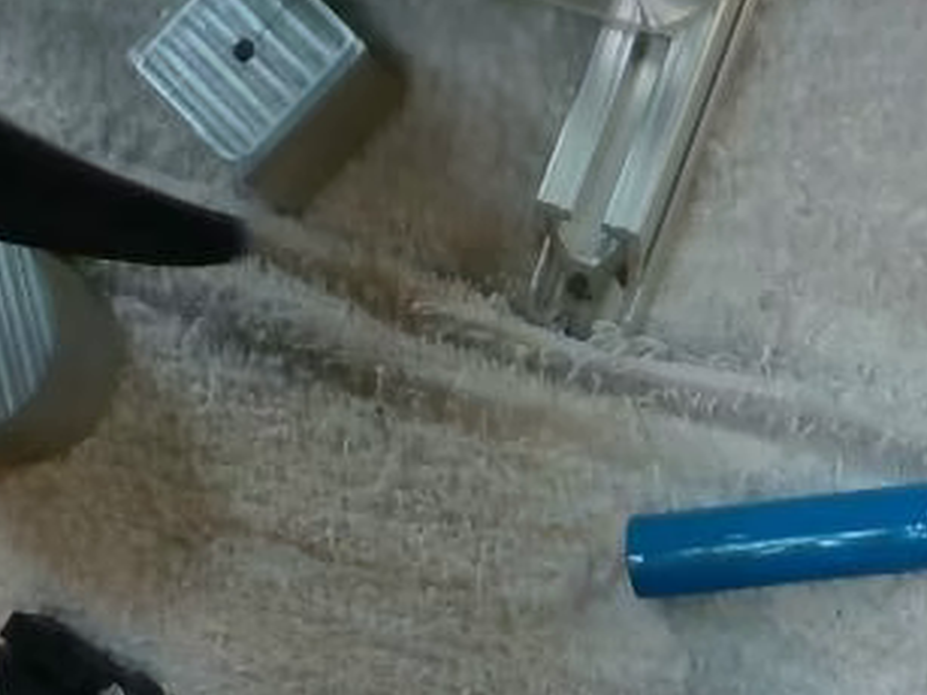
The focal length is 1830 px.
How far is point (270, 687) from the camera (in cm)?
41.3
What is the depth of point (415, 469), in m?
0.41
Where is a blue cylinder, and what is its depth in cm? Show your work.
Pixel: (865, 533)
Opposite edges: (778, 503), (786, 581)
Apparent size = sqrt((786 - 778)^2 + (581 - 503)^2) = 78 px
Actual size: about 1.6 cm
Distance from the camera = focal length * actual size / apparent size = 1830 * 1.6 / 78 = 37.5 cm
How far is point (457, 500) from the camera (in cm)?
40.8
